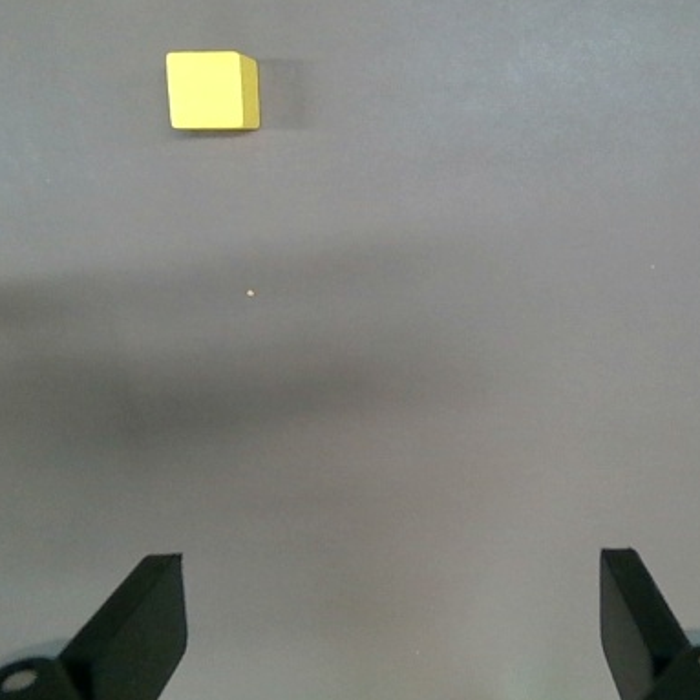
the yellow block horizontal side vs hand: Left
remaining TCP advance to the yellow block: 0.328 meters
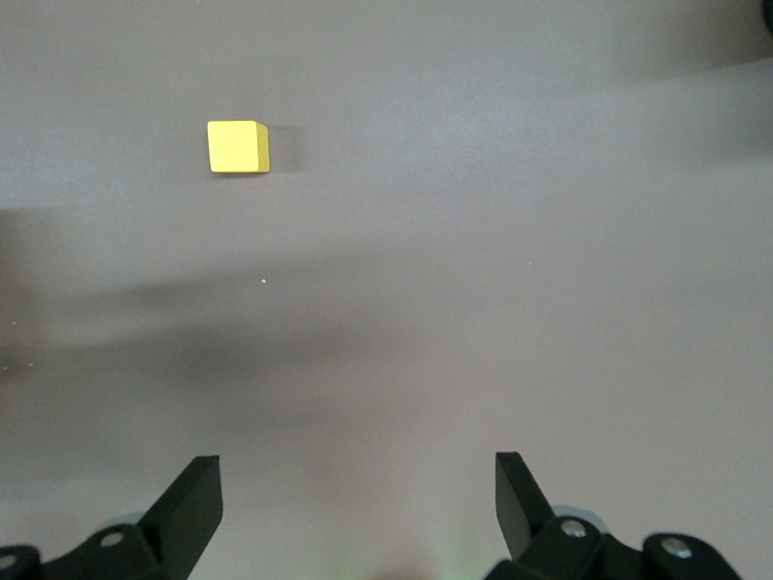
the block horizontal side vs hand: Left
remaining TCP advance to the block: 0.327 meters
